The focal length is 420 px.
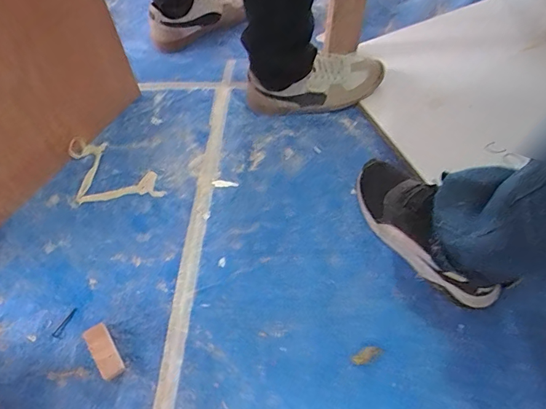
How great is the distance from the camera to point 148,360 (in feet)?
1.946

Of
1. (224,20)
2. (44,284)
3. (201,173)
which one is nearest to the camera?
(44,284)

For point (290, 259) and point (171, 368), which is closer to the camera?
point (171, 368)

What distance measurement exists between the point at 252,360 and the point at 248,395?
0.143 ft

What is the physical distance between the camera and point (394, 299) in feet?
2.035

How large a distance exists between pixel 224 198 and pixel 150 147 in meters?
0.177

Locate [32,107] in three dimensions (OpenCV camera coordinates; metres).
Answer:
(-0.379, -0.153, 0.667)

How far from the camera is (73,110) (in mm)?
735

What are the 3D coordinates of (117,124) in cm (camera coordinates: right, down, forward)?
(-30.9, -15.8, 83.8)

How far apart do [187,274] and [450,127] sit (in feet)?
1.959

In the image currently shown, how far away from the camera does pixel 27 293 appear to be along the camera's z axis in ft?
2.120

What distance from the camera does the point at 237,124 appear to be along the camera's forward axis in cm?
83.2

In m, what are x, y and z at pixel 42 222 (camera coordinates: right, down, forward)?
(-0.382, 0.030, 0.701)

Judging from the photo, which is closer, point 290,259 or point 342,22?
point 290,259

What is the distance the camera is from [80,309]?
0.629m

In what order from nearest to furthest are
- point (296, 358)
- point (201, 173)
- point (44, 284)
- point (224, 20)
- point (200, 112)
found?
1. point (296, 358)
2. point (44, 284)
3. point (201, 173)
4. point (200, 112)
5. point (224, 20)

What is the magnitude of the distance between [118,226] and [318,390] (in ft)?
1.338

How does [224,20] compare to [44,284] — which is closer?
[44,284]

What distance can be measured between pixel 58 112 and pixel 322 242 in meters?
0.493

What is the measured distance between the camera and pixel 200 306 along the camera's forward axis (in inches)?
24.72

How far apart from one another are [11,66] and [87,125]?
18.8cm

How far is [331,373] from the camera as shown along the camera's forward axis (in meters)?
0.570

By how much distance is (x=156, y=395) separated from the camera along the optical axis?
572 millimetres
